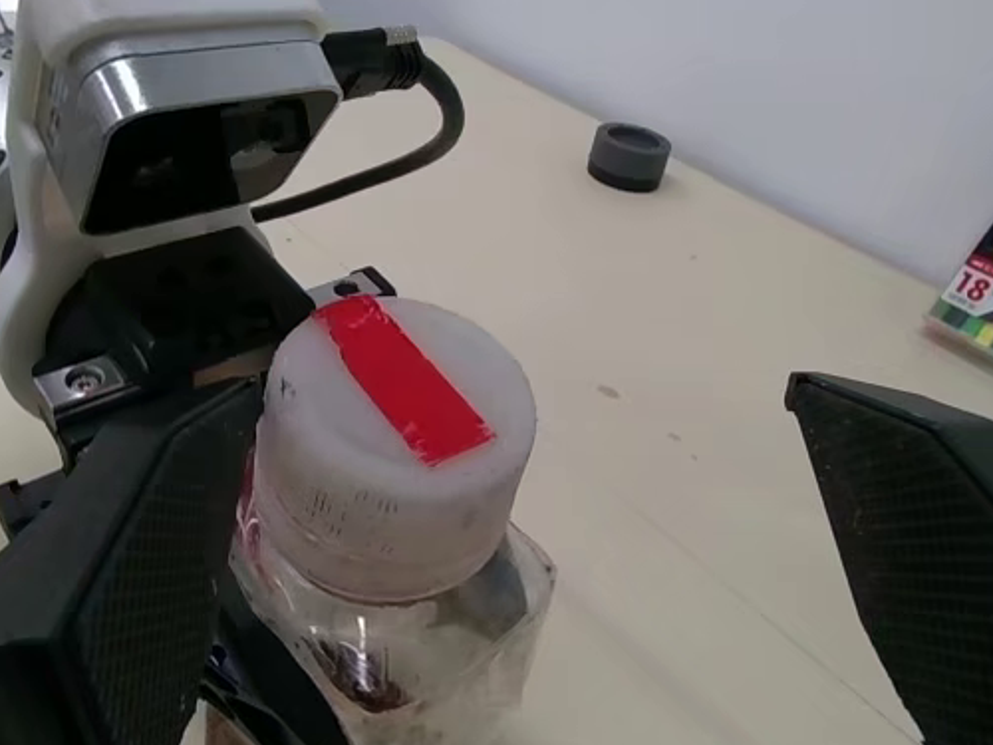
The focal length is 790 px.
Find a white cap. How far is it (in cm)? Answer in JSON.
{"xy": [386, 521], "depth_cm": 10.3}
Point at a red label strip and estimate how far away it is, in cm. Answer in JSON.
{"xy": [433, 418], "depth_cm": 10.8}
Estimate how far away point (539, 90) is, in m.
0.85
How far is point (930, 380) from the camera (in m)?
0.51
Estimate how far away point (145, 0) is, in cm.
11.6
